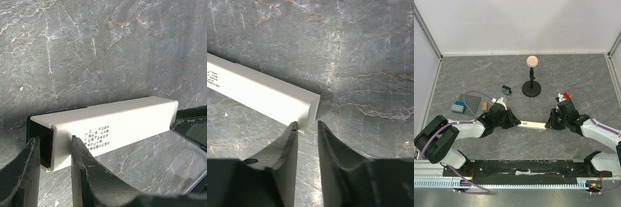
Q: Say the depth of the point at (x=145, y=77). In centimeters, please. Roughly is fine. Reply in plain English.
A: 25 centimeters, roughly.
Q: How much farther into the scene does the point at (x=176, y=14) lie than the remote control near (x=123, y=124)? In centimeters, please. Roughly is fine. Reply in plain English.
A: About 8 centimeters further away.
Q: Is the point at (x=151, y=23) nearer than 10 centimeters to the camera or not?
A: No
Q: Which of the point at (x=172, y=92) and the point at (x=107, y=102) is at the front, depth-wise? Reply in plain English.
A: The point at (x=107, y=102) is the nearer one.
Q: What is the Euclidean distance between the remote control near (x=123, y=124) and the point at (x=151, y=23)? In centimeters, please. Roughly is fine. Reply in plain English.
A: Best guess: 10 centimeters.
